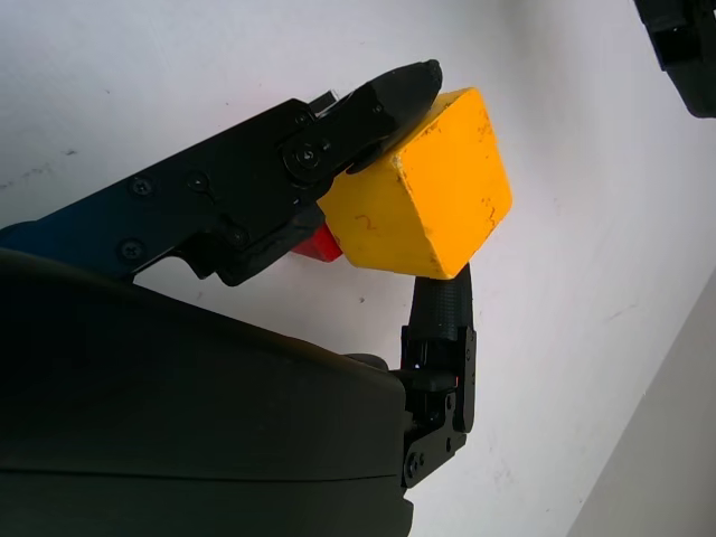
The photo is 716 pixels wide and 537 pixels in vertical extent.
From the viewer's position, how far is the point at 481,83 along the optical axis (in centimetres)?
29.1

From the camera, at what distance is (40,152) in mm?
151

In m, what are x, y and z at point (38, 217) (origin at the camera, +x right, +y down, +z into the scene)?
(-0.117, -0.018, 0.154)

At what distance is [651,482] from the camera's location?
614mm

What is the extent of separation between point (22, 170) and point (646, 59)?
532 millimetres

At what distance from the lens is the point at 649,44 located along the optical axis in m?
0.445

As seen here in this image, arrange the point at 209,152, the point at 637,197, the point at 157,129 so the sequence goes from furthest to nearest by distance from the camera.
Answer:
the point at 637,197 > the point at 157,129 > the point at 209,152

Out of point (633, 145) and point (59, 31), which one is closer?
point (59, 31)

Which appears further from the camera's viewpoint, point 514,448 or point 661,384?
point 661,384

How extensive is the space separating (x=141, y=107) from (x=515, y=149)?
257 mm

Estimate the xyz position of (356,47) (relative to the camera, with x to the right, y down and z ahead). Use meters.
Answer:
(-0.006, -0.114, 0.224)

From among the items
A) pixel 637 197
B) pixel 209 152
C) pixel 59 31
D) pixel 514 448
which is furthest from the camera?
pixel 637 197

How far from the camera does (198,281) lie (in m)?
0.197

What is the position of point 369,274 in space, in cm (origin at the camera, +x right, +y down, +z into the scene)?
(0.1, 0.3, 26.0)

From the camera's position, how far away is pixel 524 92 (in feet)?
1.065

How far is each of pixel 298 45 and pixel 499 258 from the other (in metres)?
0.218

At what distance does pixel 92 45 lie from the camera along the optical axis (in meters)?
0.154

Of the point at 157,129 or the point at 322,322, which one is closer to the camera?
the point at 157,129

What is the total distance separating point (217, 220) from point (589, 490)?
2.272 ft

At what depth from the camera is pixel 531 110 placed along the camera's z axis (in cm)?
33.4

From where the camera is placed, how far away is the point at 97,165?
163 mm

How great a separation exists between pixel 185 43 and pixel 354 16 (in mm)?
89

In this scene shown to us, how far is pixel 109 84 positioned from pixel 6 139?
1.51 inches
